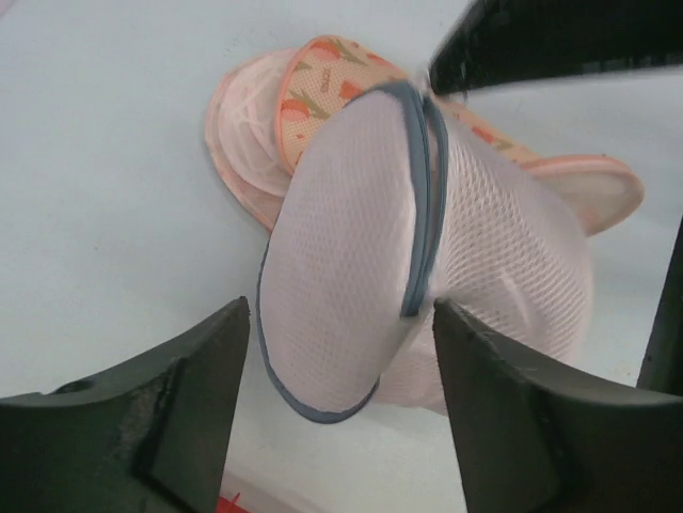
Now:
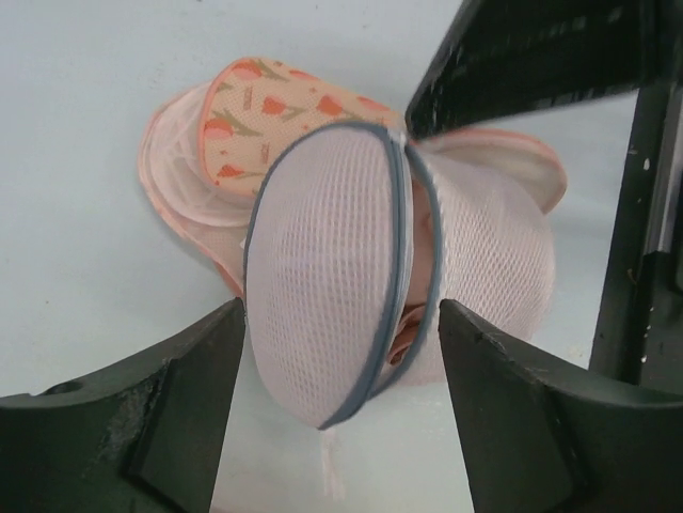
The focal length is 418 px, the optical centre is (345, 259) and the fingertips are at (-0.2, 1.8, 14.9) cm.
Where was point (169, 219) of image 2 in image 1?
[229, 182]
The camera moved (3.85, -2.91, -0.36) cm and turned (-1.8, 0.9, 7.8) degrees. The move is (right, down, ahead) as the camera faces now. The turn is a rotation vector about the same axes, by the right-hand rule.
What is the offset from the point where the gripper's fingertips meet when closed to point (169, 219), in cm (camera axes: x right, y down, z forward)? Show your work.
Match in image 1: (229, 182)
Lens distortion: small
Without the rotation = (229, 182) rotated by (1.8, -0.9, -7.8) degrees = (211, 185)
Shift in x = 211 − 169 = 42 px
Pixels from centre = 211 − 345 = -134 px
Depth = (focal length × move right − pixels from centre × move ahead) ÷ shift = (418 × 3.85 − (-134) × (-0.36)) ÷ 42 = (1609.3 − 48.24) ÷ 42 = 1561.06 ÷ 42 = 37.2 cm
Right of the camera = (x − centre x) × depth ÷ focal length = (169 − 345) × 37.2 ÷ 418 = -15.7 cm
Down from the camera = (y − centre y) × depth ÷ focal length = (219 − 259) × 37.2 ÷ 418 = -3.6 cm
From the fingertips = (right, down, depth) − fingertips = (-15.7, -3.6, 37.2) − (-0.2, 1.8, 14.9) = (-15.5, -5.4, 22.3) cm
If I closed now, would that point be between the fingertips? no
